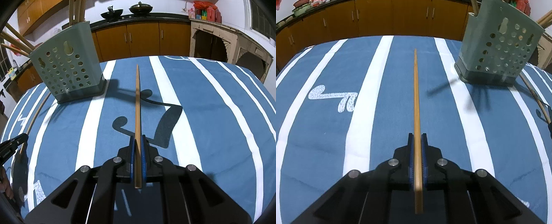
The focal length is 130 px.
Camera distance of the blue cloth at (313, 126) (inches)? A rough figure will do. 5 inches
depth check: the wooden chopstick at (416, 95) vs the surface at (392, 180), which is farther The wooden chopstick at (416, 95)
Next: the surface at (322, 90) or the surface at (418, 16), which is closer to the camera? The surface at (322, 90)
Where along the depth axis is the green perforated utensil holder at (497, 53), counting from the camera (inches)? A rough figure will do. 6 inches
Report the depth value at the surface at (442, 128). (in inches) A rough figure will do. 6 inches
Compute the norm of the vector from the surface at (322, 90) to the green perforated utensil holder at (497, 53). (in inches) A rough figure will do. 11 inches
Tell me how far into the scene the surface at (375, 101) sits, measured from the camera. (in inches) A rough figure will do. 6 inches
Please tell me the depth of the surface at (456, 117) as seen from the camera. (in inches) A rough figure will do. 6 inches
